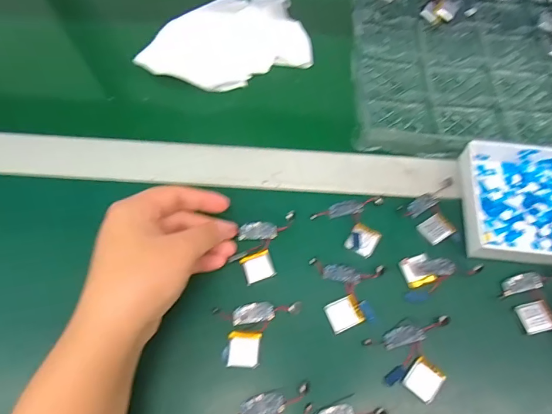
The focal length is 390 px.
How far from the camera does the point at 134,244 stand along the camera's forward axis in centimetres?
25.6

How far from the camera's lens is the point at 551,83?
0.384 m

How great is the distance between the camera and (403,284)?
11.52 inches

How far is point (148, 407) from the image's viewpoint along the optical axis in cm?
26.0

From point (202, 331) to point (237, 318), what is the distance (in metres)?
0.026

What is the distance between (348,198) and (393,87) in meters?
0.137

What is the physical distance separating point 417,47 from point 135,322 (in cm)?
38.5

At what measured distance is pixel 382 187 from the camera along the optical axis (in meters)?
0.333

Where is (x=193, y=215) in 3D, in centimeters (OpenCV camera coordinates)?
(-6.4, 0.7, 30.8)

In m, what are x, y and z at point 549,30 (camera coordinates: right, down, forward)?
(0.317, -0.205, 0.420)

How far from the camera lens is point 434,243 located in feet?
0.994

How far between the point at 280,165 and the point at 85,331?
0.197 meters

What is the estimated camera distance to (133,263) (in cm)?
24.9

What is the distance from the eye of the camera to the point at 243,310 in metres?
0.290

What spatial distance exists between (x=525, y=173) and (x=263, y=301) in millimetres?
256

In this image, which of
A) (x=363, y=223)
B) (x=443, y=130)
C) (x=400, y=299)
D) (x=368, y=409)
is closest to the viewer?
(x=368, y=409)

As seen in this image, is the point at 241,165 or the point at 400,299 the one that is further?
the point at 241,165

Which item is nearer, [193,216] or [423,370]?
[423,370]

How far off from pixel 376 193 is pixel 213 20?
10.15 inches

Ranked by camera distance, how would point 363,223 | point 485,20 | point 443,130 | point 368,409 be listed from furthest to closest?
point 485,20 → point 443,130 → point 363,223 → point 368,409

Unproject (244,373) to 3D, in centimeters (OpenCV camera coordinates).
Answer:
(-2.1, 11.5, 26.9)

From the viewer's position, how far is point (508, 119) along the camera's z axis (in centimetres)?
36.1

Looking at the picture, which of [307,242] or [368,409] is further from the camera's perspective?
[307,242]
